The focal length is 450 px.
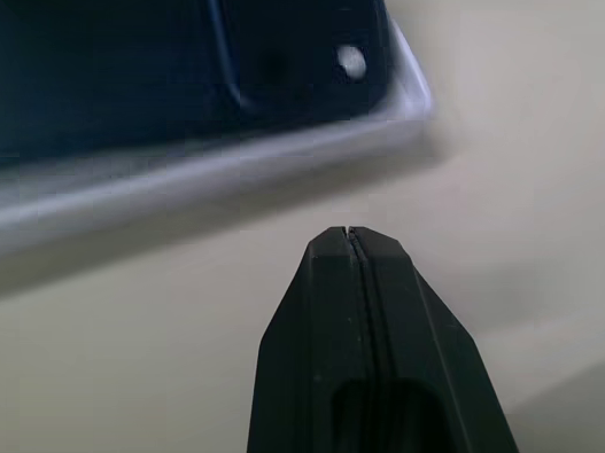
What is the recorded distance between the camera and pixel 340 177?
14.0 centimetres

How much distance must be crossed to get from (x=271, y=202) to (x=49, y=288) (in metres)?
0.063

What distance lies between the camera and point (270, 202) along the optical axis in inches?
5.24

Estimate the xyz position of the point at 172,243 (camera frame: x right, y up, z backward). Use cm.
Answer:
(-3.6, -0.5, -12.6)

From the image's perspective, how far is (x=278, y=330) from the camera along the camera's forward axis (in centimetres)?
6.8

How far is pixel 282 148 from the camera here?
0.429 feet

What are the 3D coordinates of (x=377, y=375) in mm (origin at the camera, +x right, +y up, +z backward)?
(10, -19, -59)

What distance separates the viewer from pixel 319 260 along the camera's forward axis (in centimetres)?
7.5

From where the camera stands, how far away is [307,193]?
13.6cm

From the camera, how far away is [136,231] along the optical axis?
0.414ft

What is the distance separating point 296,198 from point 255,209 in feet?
0.042

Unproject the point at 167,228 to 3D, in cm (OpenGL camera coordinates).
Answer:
(-3.8, -0.1, -12.7)

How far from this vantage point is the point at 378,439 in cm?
6.3

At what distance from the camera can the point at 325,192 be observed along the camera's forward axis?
137mm
